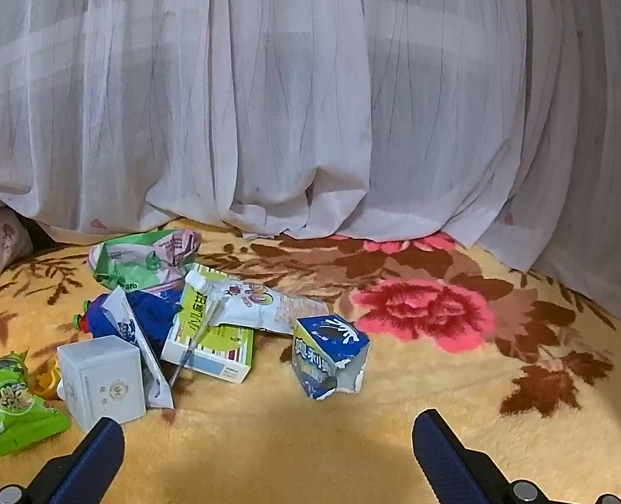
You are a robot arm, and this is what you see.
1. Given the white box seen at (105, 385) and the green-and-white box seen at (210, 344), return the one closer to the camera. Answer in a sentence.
The white box is the nearer one.
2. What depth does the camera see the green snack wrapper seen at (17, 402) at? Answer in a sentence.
I'd say 20.1 centimeters.
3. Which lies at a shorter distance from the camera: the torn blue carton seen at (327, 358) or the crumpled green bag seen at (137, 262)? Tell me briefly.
the torn blue carton
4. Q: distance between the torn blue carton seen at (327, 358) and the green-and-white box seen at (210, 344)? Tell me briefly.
Just about 11.3 centimeters.
